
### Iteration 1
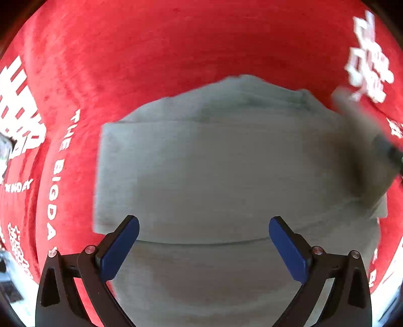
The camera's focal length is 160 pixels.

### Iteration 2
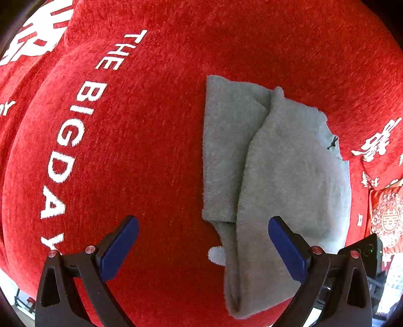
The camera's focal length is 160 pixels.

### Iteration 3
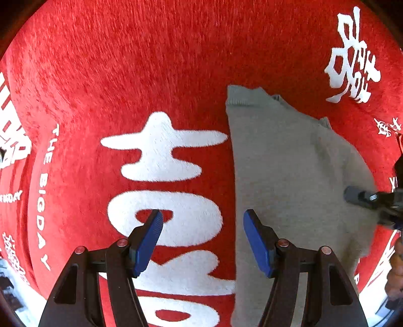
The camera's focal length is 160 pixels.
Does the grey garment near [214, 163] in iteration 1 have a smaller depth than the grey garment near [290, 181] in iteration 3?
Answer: No.
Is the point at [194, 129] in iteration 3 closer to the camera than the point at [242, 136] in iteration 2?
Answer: No.
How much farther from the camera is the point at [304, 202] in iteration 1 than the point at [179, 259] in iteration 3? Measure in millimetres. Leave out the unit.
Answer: 29
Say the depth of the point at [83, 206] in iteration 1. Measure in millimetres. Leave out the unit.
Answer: 188
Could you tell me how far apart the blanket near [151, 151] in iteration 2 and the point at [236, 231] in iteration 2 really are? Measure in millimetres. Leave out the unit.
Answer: 104
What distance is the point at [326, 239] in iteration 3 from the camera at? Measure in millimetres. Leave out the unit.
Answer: 136
